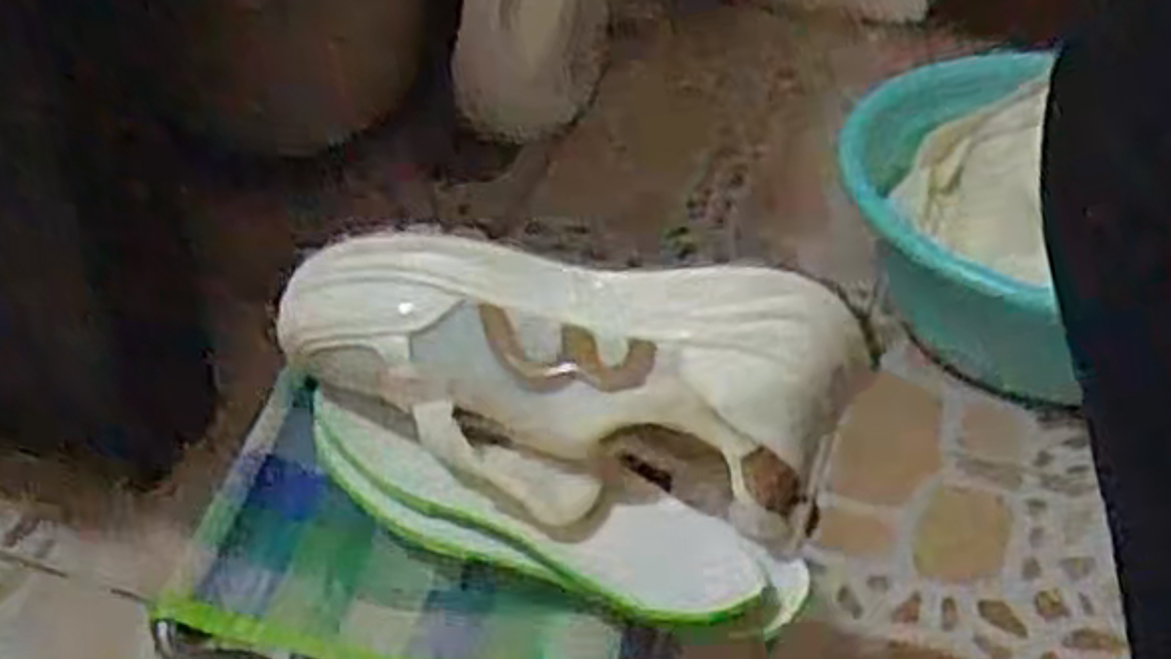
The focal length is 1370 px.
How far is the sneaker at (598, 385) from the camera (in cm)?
57.1
